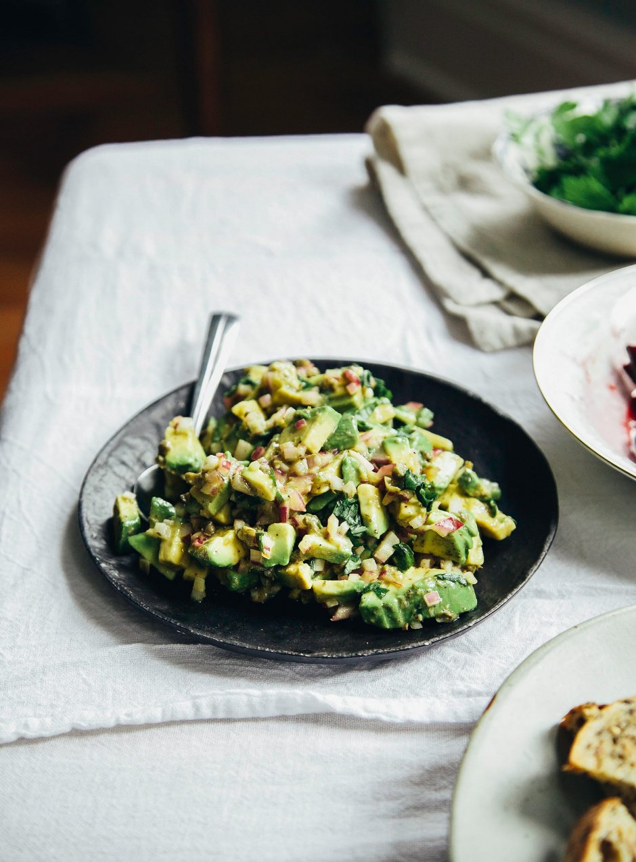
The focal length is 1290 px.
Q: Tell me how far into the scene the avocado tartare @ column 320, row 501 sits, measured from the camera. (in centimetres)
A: Estimated at 64.0 cm.
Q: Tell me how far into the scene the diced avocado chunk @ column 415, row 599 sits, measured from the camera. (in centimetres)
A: Estimated at 60.4 cm.
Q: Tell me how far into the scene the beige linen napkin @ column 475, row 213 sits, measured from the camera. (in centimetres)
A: Estimated at 98.9 cm.
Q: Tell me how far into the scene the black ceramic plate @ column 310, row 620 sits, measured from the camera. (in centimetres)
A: Estimated at 61.8 cm.
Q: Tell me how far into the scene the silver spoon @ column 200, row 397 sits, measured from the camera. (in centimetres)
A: Estimated at 75.5 cm.
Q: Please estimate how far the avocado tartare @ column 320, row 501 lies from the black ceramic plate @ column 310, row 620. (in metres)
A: approx 0.060 m
